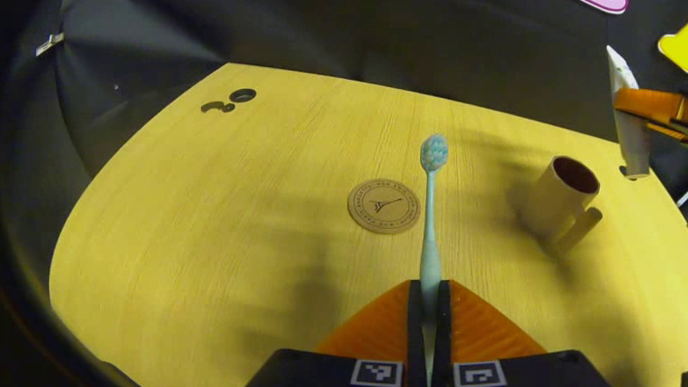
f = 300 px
Looking through the camera, the yellow wooden bench near (215, 261) is about 293mm away.
Measured from the camera, the round brown coaster near (383, 205) is 357mm away.
The camera is separated from pixel (209, 75) by 564mm.
